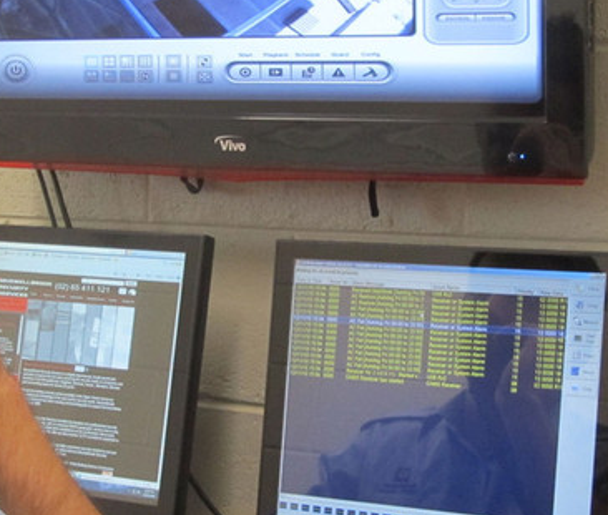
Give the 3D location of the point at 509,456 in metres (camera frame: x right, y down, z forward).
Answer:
(0.23, 0.22, 1.56)

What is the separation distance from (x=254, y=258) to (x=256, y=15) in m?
0.33

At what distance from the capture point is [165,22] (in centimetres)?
182

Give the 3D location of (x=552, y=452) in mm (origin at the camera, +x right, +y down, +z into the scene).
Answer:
(271, 214, 1538)

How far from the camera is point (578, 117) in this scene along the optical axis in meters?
1.61

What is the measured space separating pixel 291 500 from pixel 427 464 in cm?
18

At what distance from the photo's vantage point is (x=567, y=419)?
1.54 m

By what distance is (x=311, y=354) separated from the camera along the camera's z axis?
5.52 feet

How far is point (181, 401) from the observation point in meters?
1.74

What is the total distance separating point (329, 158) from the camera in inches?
68.2

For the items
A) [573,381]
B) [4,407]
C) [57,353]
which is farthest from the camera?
[57,353]

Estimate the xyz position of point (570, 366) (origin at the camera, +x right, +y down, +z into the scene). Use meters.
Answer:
(0.29, 0.12, 1.55)

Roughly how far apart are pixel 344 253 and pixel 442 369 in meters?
0.19

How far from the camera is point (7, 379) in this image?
1.30 metres

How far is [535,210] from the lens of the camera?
1.74 meters

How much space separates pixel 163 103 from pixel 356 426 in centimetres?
50

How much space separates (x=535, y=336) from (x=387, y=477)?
24cm

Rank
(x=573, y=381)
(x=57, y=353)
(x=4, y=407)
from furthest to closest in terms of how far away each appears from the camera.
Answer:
(x=57, y=353) → (x=573, y=381) → (x=4, y=407)

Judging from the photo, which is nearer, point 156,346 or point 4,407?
point 4,407

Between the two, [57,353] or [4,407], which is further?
[57,353]

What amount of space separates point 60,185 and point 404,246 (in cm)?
59

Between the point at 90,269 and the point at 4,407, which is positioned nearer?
the point at 4,407

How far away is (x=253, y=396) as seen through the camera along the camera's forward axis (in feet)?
6.19
